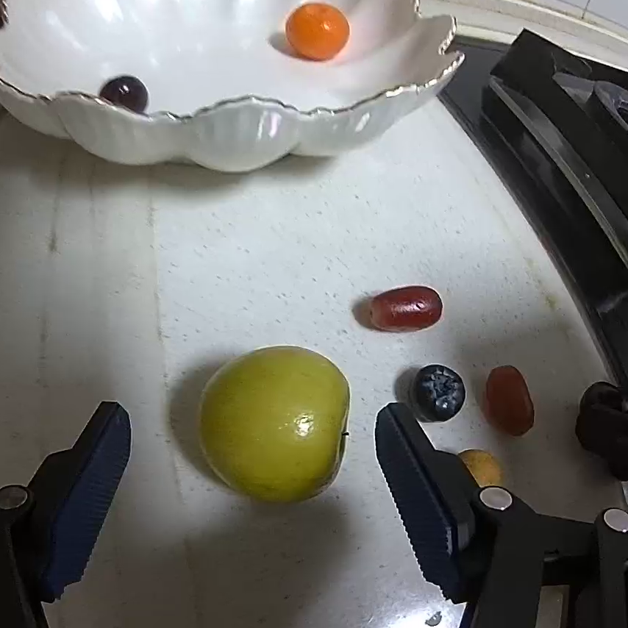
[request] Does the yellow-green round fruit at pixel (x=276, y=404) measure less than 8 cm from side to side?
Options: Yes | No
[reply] Yes
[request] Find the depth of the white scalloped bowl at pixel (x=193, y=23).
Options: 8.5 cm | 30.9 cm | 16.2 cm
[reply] 30.9 cm
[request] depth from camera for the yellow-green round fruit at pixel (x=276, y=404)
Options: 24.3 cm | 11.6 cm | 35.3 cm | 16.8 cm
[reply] 11.6 cm
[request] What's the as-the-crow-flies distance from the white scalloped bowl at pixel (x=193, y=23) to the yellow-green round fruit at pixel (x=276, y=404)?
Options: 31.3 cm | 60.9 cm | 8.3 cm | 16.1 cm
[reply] 31.3 cm
